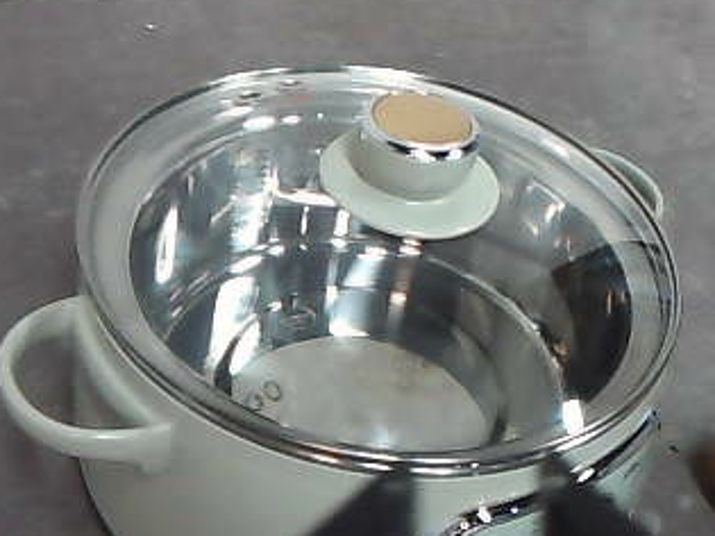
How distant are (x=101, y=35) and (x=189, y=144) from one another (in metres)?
0.328

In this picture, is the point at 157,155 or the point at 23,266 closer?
the point at 157,155

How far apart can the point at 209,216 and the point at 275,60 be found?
1.040ft

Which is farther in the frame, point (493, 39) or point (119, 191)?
point (493, 39)

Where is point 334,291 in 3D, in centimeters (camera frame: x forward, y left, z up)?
(52.8, 1.1, -1.2)

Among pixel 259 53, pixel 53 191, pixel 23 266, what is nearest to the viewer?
pixel 23 266

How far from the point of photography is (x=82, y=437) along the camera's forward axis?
34.5cm

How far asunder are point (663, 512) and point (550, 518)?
0.414 metres

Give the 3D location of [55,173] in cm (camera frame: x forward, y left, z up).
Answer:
(63.6, 17.6, 5.5)

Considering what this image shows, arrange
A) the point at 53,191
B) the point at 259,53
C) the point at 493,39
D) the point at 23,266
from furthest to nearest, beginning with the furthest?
1. the point at 493,39
2. the point at 259,53
3. the point at 53,191
4. the point at 23,266

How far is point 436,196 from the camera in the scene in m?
0.376

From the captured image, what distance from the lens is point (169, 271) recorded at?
0.442 m

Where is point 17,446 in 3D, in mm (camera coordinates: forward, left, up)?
(492, 153, -81)

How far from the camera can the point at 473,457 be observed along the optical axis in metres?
0.337

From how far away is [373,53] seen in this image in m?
0.784

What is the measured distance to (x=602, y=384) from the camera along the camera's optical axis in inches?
15.43

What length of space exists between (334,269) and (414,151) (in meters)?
0.163

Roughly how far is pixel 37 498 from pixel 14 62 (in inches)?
13.88

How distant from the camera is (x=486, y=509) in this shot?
343 mm

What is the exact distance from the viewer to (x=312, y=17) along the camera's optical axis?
0.812 metres

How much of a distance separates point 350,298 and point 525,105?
0.302 metres

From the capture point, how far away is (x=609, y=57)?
834 mm

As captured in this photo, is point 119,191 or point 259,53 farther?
point 259,53
